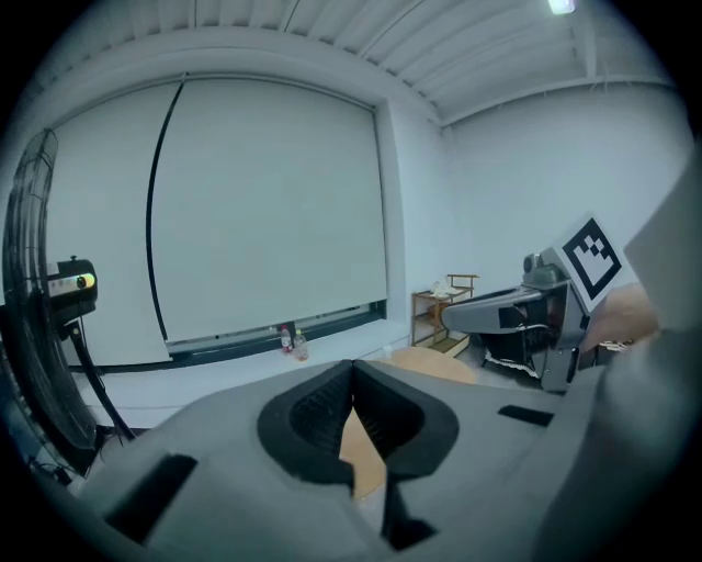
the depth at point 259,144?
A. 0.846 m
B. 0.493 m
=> A
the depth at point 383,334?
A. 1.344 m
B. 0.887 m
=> A
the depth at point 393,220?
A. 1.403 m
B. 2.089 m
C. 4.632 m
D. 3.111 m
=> A
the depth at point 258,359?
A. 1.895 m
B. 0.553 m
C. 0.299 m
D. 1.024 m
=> D
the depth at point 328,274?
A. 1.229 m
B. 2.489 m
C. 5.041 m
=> A
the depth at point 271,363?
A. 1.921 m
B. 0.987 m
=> B
